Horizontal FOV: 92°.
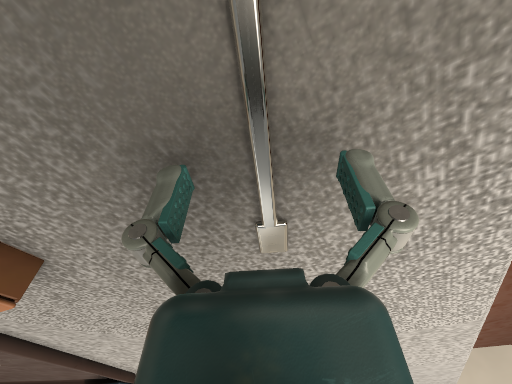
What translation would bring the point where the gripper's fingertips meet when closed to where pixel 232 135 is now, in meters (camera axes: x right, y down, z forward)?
(-0.016, -0.020, 0.019)

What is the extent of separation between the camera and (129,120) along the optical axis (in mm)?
132

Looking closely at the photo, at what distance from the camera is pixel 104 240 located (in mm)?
216

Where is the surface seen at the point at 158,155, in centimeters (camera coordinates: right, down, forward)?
(-5.8, -2.2, 14.9)

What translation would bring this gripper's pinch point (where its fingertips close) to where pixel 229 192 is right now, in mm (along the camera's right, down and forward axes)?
(-22, 12, 53)

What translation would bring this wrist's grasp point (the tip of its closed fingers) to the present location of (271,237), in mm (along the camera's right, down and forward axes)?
(9, 48, 84)

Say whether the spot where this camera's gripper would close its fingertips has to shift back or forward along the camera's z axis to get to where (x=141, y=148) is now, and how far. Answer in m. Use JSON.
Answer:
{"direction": "forward", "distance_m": 0.026}

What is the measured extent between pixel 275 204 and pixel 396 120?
0.289 ft

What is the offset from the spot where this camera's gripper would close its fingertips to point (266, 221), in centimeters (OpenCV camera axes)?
(0.5, 3.3, 6.8)

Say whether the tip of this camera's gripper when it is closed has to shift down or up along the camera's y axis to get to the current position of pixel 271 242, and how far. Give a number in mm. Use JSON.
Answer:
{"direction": "down", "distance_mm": 54}

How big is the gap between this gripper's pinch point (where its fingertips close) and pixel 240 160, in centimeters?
3.6

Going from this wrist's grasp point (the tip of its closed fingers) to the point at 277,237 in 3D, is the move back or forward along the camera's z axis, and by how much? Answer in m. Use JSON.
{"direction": "forward", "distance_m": 0.084}

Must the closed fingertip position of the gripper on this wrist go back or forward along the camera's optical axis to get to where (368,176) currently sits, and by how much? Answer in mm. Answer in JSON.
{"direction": "back", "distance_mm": 22}

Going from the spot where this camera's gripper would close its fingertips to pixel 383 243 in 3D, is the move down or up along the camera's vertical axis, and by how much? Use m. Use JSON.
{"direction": "down", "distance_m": 0.028}

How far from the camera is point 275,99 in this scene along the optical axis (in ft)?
0.407

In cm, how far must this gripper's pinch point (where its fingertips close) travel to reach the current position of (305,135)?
3.8

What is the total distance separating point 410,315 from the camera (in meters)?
0.369

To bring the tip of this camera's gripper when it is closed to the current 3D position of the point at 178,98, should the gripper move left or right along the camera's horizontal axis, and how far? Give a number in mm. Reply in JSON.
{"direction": "left", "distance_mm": 42}

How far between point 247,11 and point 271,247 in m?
0.169
